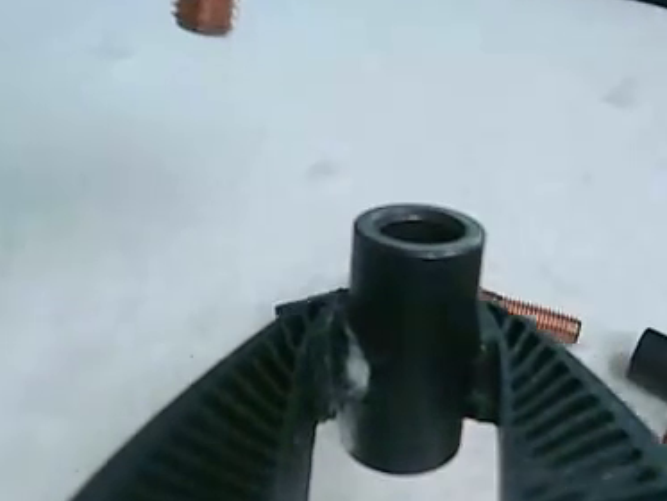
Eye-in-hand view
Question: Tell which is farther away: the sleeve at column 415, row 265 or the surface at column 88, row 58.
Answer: surface at column 88, row 58

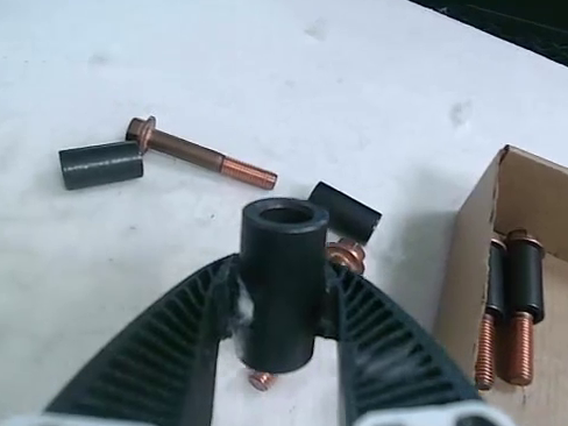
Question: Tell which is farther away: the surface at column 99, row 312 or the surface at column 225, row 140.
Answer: surface at column 225, row 140

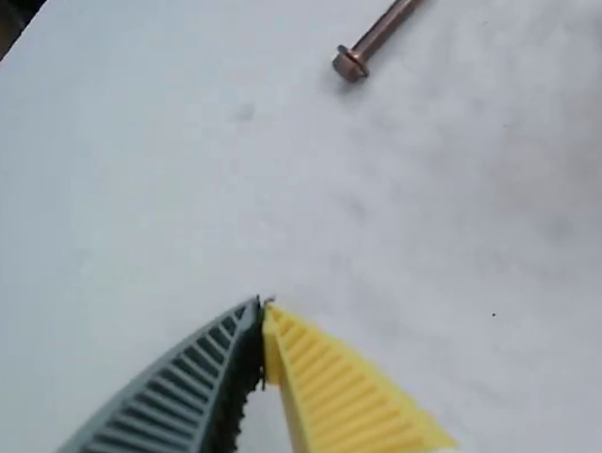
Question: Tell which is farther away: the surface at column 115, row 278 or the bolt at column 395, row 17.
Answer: surface at column 115, row 278

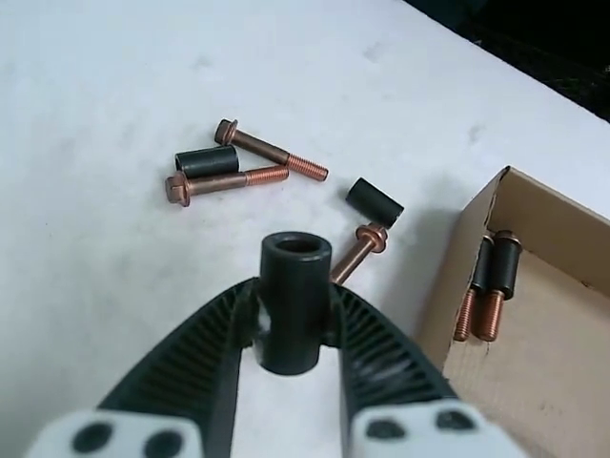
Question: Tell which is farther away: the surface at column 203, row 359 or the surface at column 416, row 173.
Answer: surface at column 416, row 173

